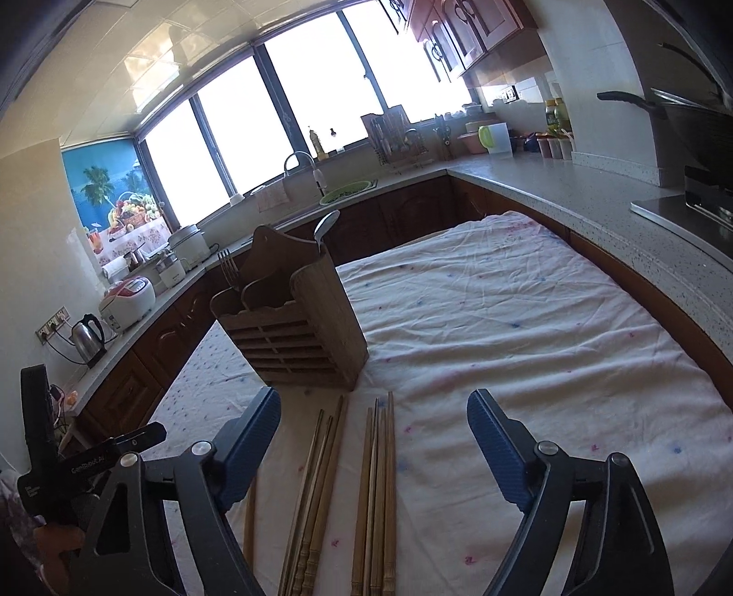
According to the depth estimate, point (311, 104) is 154.9 cm from the camera.
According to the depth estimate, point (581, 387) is 18.4 cm from the camera.
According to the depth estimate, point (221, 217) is 183.6 cm from the camera.
